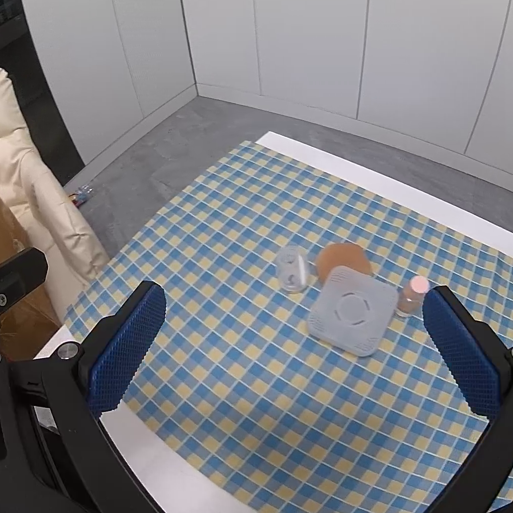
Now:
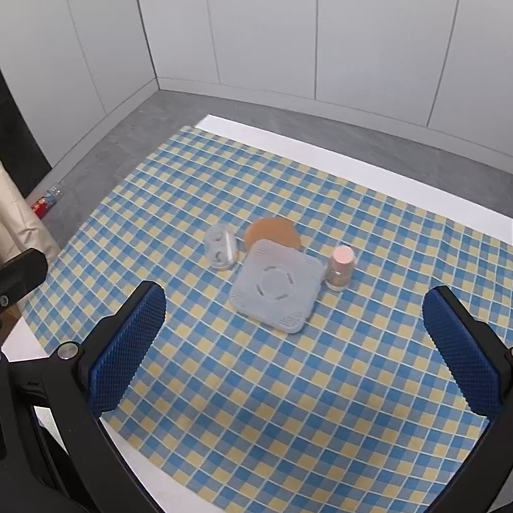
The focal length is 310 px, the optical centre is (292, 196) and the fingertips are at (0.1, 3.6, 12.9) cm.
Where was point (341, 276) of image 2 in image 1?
[411, 303]
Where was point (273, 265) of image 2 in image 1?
[351, 291]
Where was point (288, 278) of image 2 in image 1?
[365, 305]
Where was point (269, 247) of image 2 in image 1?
[347, 274]
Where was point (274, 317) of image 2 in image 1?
[349, 341]
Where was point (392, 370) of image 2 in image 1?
[449, 392]
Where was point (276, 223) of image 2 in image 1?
[348, 249]
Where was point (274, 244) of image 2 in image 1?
[352, 271]
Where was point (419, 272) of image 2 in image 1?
[475, 301]
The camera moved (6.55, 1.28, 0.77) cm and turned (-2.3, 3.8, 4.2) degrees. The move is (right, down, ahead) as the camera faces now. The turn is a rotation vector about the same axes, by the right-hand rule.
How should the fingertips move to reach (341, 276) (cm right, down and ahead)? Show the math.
Match in image 1: (411, 303)
Lens distortion: too large to triangulate
Estimated depth ≈ 29.4 cm
Right of the camera ≈ 4.8 cm
Down from the camera ≈ 7.9 cm
Offset = (right, down, depth) - fingertips = (4.8, 7.9, 29.4) - (0.1, 3.6, 12.9) = (4.7, 4.3, 16.5) cm
Would the fingertips close on that exact spot? no
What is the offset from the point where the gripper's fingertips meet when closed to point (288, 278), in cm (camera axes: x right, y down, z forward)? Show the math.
Match in image 1: (365, 305)
Lens distortion: too large to triangulate
Estimated depth ≈ 29.7 cm
Right of the camera ≈ -0.3 cm
Down from the camera ≈ 8.1 cm
Offset = (right, down, depth) - fingertips = (-0.3, 8.1, 29.7) - (0.1, 3.6, 12.9) = (-0.4, 4.5, 16.8) cm
Would the fingertips close on that exact spot? no
